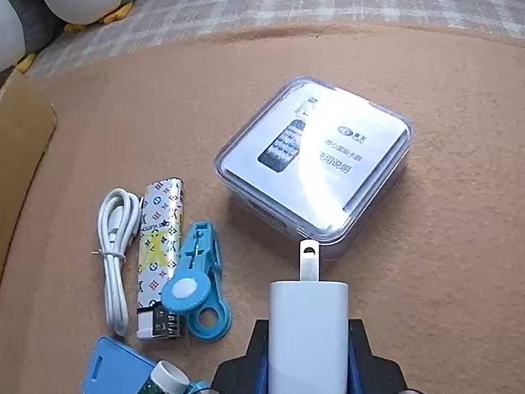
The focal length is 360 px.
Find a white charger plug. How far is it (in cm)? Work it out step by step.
Position in the image: (307, 360)
Edges: (269, 340), (348, 341)
Apparent size = sqrt((348 - 269)^2 + (341 - 340)^2) = 79 px
Physical size ≈ 2.2 cm
Distance = focal length * physical size / apparent size = 360 * 2.2 / 79 = 10.0 cm
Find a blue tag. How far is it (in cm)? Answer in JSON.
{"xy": [108, 372], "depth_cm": 14.5}
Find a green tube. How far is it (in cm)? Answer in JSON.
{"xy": [154, 392], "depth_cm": 12.3}
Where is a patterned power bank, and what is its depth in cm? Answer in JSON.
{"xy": [157, 259], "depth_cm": 15.7}
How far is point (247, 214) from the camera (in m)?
0.171
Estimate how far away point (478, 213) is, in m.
0.154
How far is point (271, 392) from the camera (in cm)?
9.4
